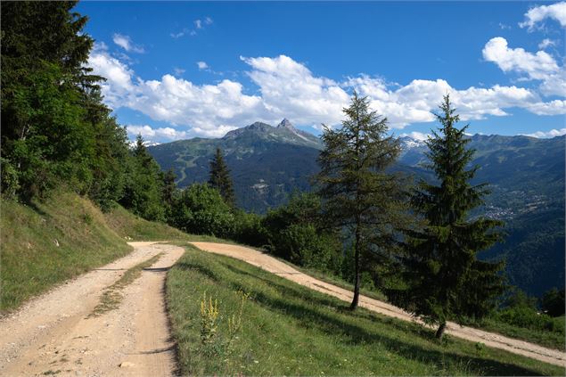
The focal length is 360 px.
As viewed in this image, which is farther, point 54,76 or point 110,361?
point 54,76

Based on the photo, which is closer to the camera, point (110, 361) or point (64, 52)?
point (110, 361)

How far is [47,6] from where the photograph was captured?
811 inches

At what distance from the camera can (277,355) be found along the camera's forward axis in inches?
322

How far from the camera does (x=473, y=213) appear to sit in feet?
66.8

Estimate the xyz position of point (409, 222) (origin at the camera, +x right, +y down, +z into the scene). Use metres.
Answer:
(6.47, 1.73, 18.28)

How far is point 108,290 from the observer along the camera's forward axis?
13.1 metres

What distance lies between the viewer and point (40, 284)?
1277 cm

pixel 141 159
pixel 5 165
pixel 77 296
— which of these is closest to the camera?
pixel 77 296

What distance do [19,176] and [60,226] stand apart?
4.02 m

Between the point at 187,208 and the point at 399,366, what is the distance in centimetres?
4831

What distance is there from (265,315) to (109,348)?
17.7ft

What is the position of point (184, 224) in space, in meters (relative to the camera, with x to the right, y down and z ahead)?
(-15.17, 5.47, 54.81)

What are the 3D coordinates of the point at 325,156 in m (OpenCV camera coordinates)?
(2.43, -1.82, 20.27)

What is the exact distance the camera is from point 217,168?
259ft

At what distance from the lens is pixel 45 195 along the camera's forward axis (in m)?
22.4

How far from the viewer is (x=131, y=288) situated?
45.6ft

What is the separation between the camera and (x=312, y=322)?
14352 millimetres

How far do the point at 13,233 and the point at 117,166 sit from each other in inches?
1096

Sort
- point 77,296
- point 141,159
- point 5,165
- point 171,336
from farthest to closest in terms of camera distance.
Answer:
1. point 141,159
2. point 5,165
3. point 77,296
4. point 171,336

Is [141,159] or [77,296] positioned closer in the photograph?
[77,296]

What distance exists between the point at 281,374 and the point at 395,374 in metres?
4.73

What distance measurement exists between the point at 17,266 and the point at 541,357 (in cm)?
2558
